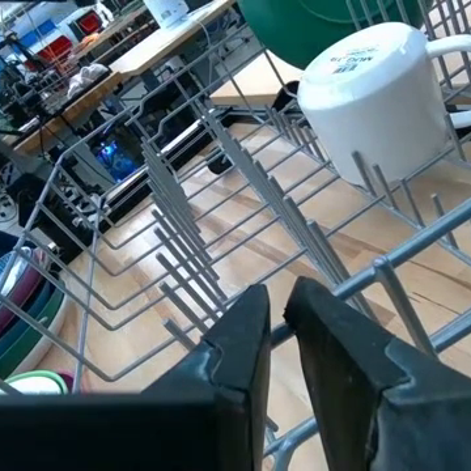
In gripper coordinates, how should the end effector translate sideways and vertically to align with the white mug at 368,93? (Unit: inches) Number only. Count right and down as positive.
+2.9, -1.8

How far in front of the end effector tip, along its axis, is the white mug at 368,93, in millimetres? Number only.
209

